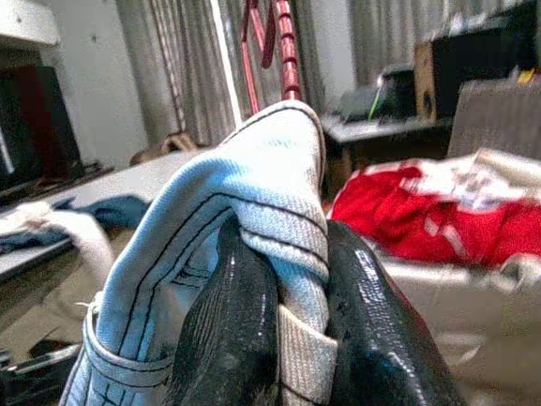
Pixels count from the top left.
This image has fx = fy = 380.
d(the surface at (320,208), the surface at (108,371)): 8 cm
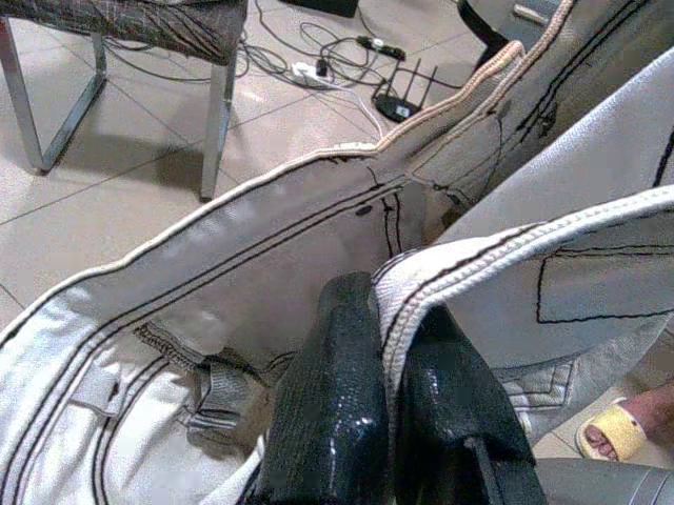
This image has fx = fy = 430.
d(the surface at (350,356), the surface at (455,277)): 2 cm
